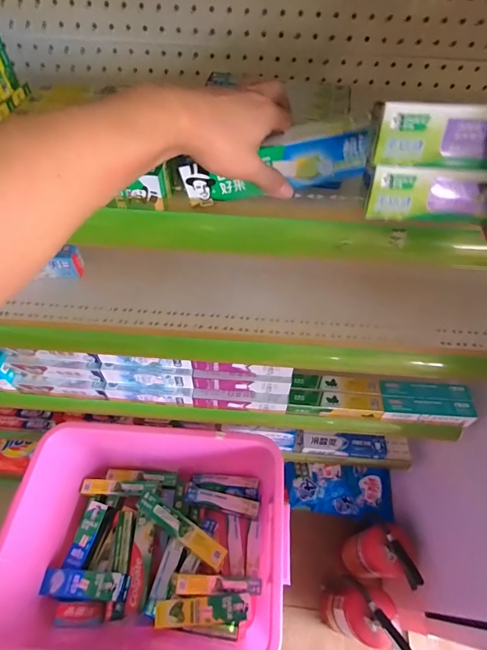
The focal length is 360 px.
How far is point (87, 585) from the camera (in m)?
0.735
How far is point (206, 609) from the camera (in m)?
0.716
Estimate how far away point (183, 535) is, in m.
0.796
